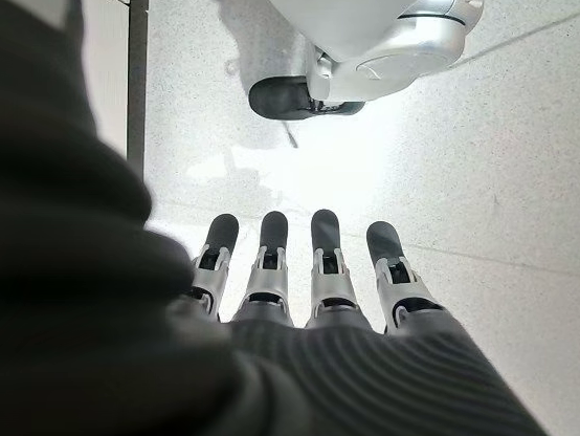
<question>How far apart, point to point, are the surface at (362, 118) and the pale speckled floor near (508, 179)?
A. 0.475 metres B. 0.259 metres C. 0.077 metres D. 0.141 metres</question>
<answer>B</answer>
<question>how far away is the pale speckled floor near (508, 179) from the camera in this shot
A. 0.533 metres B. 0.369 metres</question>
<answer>A</answer>
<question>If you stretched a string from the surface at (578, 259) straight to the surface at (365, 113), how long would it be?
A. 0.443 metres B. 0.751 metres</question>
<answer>A</answer>
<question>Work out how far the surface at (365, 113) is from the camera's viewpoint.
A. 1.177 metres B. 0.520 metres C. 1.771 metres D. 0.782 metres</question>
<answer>B</answer>
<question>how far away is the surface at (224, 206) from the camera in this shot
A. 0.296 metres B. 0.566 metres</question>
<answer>B</answer>
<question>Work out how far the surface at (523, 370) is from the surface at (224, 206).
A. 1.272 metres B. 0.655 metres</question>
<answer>B</answer>
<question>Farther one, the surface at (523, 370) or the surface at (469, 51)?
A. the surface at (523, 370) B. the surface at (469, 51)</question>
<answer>A</answer>
